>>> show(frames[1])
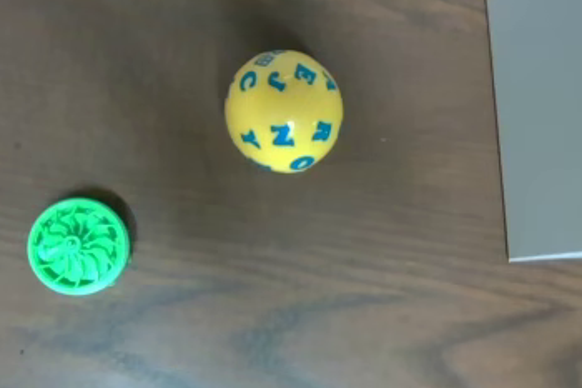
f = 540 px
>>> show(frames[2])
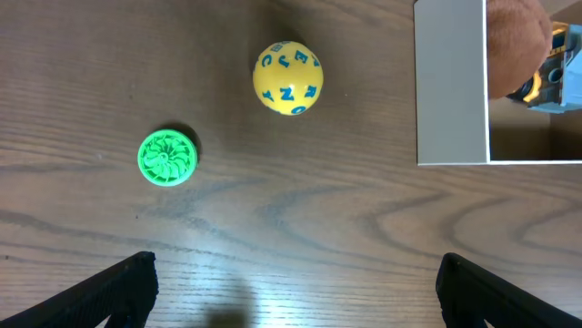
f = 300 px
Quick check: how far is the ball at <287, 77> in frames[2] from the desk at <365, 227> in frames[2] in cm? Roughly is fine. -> 18
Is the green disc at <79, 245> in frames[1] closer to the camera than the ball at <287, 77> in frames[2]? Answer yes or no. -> no
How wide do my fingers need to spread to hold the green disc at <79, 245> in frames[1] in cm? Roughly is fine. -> 5
